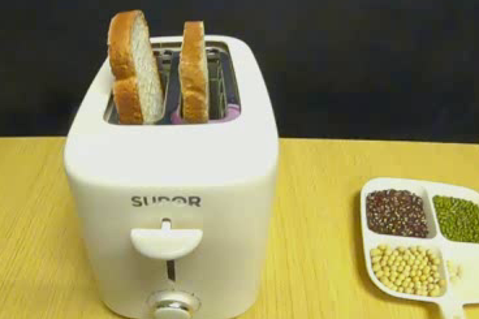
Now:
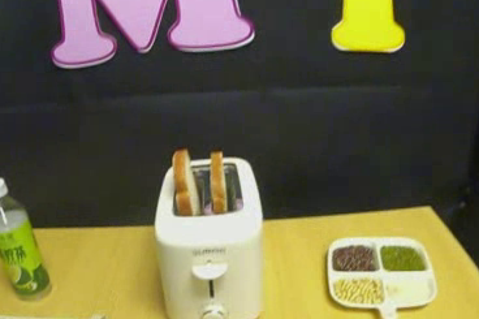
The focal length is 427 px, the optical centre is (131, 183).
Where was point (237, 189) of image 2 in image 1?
[229, 85]
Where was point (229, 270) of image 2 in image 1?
[207, 237]
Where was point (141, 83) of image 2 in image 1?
out of view
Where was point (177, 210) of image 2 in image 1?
[115, 112]
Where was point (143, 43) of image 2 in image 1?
out of view
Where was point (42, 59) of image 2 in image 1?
out of view
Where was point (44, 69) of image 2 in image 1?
out of view
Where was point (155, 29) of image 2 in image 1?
out of view
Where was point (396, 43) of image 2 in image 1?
out of view
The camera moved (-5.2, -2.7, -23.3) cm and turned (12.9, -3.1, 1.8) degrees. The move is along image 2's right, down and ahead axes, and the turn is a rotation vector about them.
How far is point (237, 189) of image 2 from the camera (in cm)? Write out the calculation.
In image 1: (229, 85)
Lens distortion: too large to triangulate
Depth by eye ≈ 53.1 cm
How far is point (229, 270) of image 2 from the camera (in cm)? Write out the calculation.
In image 1: (207, 237)
Lens distortion: too large to triangulate
Depth by eye ≈ 44.3 cm
